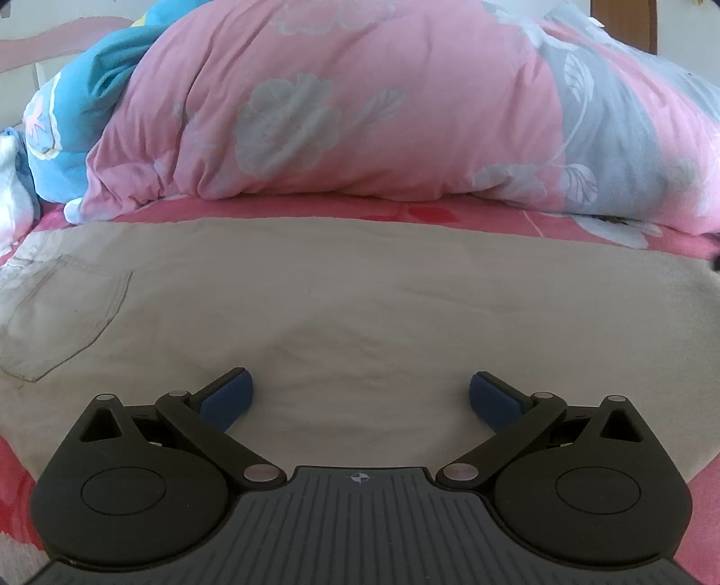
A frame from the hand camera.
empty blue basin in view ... no
closest to lens, the bed @ column 450, row 212 or the point at column 469, row 329 ... point at column 469, row 329
the point at column 640, row 368 depth (from camera) (inches) ... 5.6
sensor-to-point at column 372, row 106 distance (inches) ... 9.9
